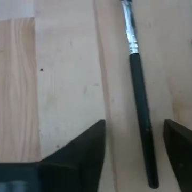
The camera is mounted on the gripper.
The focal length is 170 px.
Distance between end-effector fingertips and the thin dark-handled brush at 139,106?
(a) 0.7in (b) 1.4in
a

